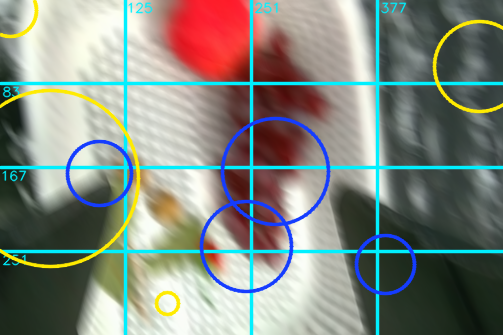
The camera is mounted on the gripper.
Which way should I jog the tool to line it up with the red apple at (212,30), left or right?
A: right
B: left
B
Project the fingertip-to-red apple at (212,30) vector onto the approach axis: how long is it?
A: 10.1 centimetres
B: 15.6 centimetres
B
